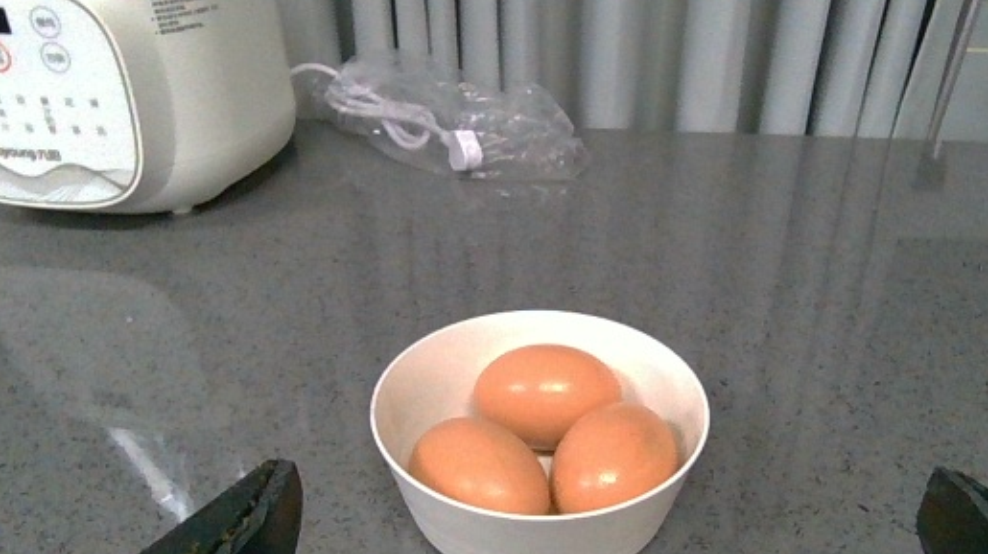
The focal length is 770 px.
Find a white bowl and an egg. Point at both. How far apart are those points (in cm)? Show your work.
White bowl: pixel (423, 390), depth ≈ 29.5 cm
Egg: pixel (618, 453), depth ≈ 25.2 cm
Difference in the image plane ≈ 7.3 cm
Depth difference = 29.5 − 25.2 = 4.3 cm
Total distance = √(difference in the image plane² + depth difference²) = √(7.3² + 4.3²) = 8.5 cm
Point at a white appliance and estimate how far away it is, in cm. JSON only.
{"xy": [106, 64], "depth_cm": 42.8}
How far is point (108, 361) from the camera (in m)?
0.370
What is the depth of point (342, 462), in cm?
31.0
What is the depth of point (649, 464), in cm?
25.2
